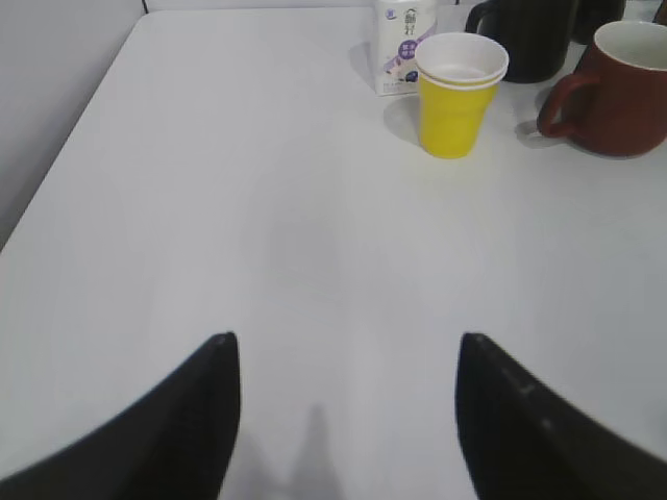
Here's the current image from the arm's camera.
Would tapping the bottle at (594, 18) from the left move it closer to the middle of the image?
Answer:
no
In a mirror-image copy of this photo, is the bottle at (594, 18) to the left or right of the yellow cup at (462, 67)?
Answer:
left
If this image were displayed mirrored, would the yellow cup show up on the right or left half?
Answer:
left
